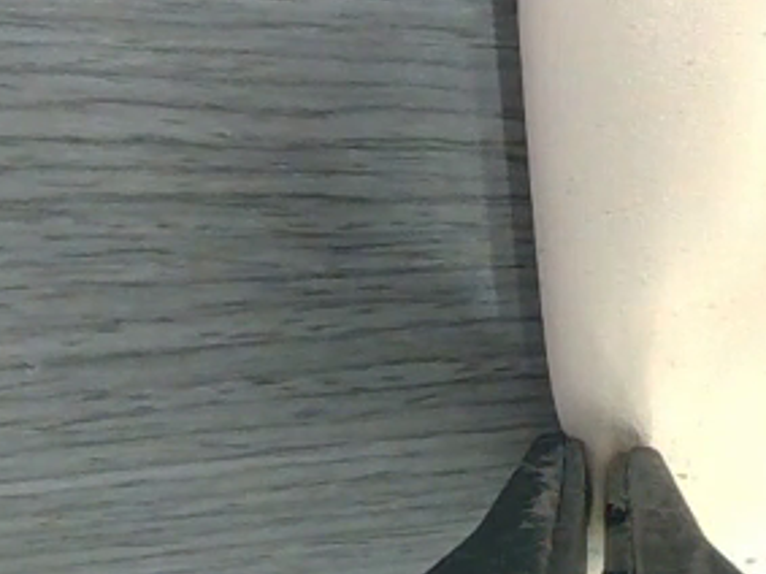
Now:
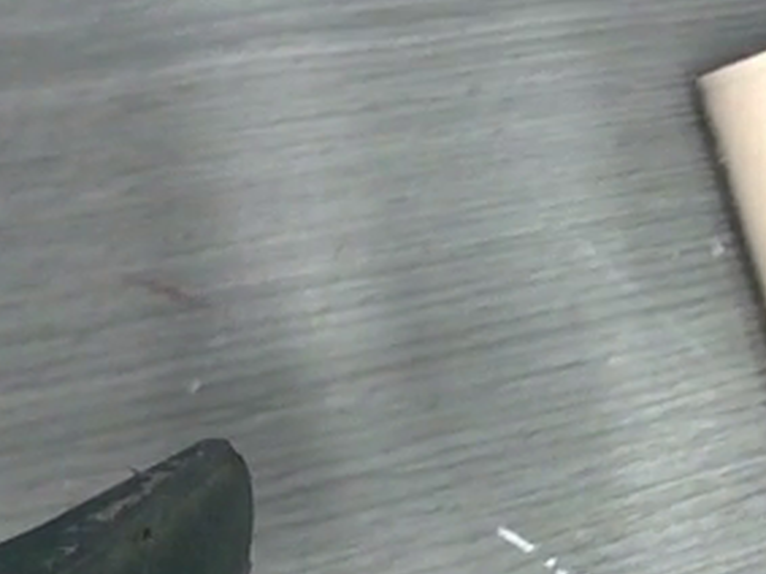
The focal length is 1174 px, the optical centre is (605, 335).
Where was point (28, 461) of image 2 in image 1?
out of view
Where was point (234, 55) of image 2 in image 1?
out of view
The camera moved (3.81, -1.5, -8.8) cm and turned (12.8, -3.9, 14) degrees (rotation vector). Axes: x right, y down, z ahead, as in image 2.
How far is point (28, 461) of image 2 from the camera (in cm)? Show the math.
Match in image 1: out of view, so can't triangulate
Estimated depth ≈ 20.3 cm
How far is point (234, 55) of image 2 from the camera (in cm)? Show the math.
Match in image 1: out of view, so can't triangulate
Estimated depth ≈ 21.0 cm
